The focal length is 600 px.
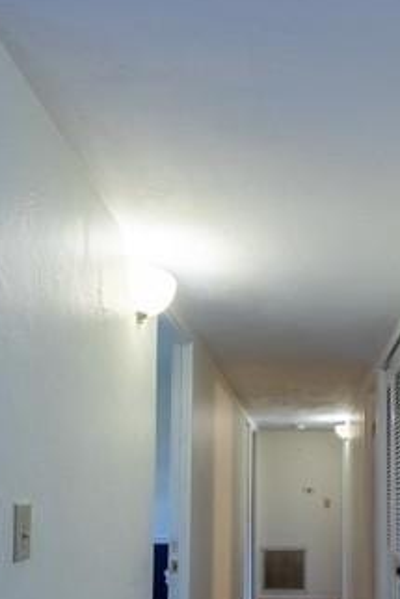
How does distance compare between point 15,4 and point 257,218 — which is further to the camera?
point 257,218

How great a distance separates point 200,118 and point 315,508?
637 centimetres

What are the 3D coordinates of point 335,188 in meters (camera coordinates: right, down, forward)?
(0.38, -0.28, 1.73)

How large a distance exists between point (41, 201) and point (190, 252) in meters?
0.78

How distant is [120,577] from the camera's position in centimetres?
180

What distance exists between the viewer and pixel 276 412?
574 centimetres

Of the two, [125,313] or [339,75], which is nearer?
[339,75]

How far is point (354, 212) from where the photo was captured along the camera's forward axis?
1.86 metres

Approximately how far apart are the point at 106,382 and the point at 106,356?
0.25 ft

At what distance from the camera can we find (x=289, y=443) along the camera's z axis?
729cm

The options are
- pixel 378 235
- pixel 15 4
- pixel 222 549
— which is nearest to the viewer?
pixel 15 4

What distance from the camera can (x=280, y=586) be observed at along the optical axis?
6.78 metres

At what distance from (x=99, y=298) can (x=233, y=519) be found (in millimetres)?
3261

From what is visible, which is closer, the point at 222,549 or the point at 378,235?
the point at 378,235

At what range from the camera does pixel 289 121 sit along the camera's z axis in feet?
4.85

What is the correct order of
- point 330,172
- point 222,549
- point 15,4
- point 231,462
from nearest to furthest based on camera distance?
point 15,4 < point 330,172 < point 222,549 < point 231,462

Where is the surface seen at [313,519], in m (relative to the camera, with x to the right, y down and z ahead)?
(1.37, 2.69, 6.94)

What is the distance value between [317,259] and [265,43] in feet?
3.34

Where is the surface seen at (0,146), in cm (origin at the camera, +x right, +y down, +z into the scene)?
(-36, -26, 134)

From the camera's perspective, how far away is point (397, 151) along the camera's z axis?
1.56 metres

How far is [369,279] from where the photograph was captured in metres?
2.37

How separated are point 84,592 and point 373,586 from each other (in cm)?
295

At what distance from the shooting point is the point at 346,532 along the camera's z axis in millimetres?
5842
